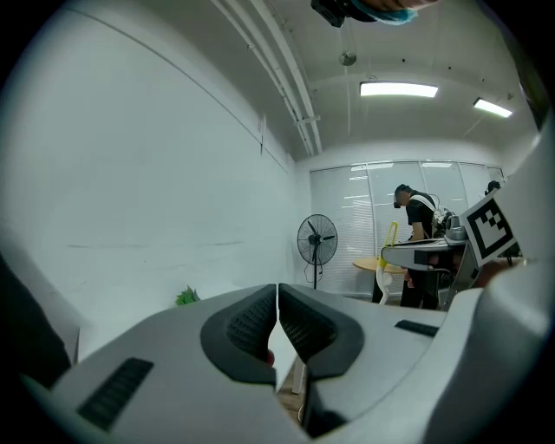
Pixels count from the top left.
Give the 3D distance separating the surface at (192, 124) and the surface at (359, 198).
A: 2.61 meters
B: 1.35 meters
A: 2.61 meters
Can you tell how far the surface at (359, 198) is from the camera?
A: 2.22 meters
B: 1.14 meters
A: 2.22 meters
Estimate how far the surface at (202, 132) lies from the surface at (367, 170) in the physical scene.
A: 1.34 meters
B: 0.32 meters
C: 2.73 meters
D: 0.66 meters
C: 2.73 meters
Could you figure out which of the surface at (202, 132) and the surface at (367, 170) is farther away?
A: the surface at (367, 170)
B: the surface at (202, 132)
A: the surface at (367, 170)
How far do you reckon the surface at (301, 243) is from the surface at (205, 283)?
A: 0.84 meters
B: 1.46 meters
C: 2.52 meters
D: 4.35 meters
B: 1.46 meters
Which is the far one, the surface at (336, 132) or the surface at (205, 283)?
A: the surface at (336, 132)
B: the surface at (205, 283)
A: the surface at (336, 132)
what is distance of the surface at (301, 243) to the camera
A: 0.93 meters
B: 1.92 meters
B: 1.92 meters
